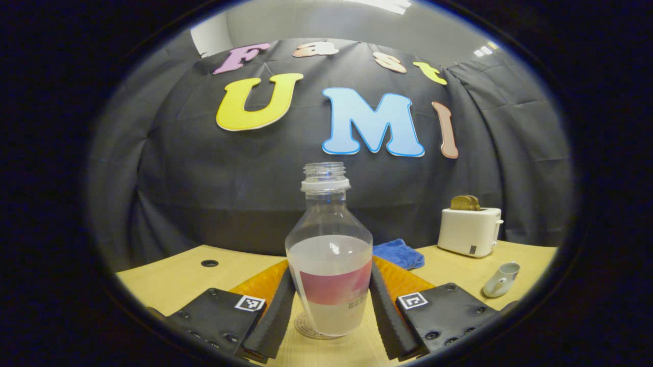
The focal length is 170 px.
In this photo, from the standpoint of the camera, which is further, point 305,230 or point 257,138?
point 257,138

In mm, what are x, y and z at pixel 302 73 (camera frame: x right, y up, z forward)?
(-96, 515, 493)

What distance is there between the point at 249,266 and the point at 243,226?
156mm

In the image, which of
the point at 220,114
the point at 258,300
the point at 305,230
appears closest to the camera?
the point at 258,300

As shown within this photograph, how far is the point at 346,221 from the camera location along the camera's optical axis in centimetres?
10.6

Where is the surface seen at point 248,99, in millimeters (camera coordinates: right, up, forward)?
(-297, 379, 482)

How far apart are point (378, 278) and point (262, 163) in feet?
1.572

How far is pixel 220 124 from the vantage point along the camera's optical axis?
0.463 m

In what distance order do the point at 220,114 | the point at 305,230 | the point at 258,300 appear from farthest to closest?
1. the point at 220,114
2. the point at 305,230
3. the point at 258,300

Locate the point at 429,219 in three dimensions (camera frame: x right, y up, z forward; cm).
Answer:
(38.1, -13.8, 50.9)

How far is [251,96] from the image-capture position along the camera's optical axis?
1.585 ft

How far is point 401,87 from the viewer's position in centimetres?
52.2

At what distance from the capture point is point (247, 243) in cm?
48.9

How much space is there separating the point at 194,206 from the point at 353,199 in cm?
57.4

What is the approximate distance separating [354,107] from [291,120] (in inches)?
8.66

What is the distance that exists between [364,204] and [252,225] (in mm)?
370

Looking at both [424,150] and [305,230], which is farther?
[424,150]

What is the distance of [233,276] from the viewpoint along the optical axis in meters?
0.336

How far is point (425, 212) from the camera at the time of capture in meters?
0.507

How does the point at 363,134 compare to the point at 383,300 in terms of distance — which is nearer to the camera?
the point at 383,300

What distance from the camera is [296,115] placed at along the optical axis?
1.613 feet

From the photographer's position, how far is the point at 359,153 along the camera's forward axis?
492mm

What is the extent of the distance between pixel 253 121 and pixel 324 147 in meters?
0.275
